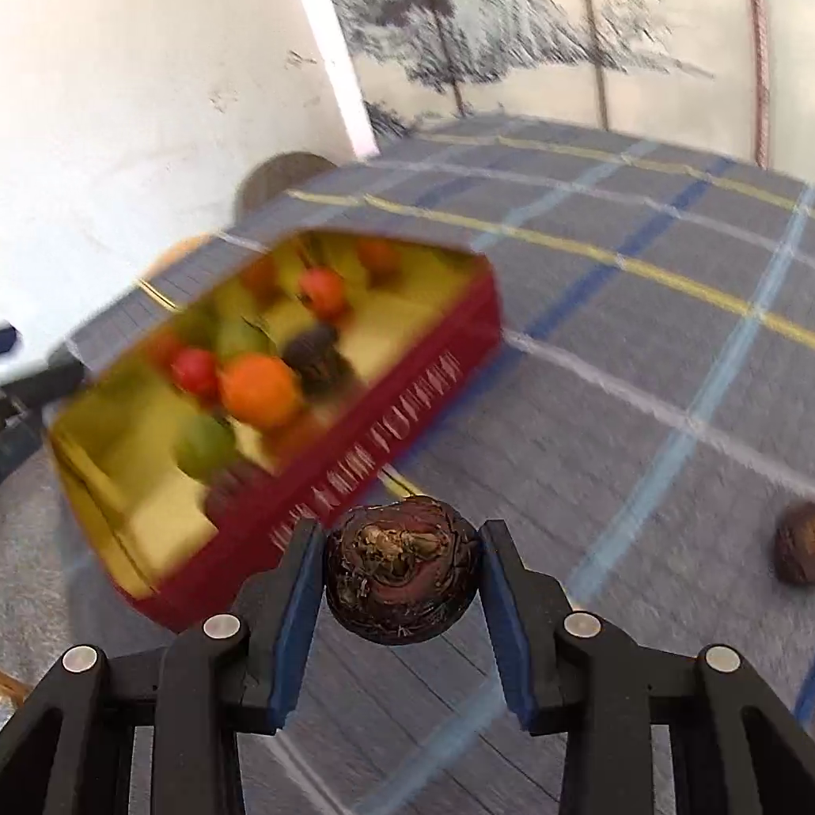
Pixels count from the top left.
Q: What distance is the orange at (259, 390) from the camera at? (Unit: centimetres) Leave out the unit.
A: 24.4
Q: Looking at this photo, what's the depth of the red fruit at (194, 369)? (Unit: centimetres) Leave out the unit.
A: 28.6
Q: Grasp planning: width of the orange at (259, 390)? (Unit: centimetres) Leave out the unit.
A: 4.3
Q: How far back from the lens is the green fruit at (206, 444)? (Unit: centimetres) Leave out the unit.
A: 22.8
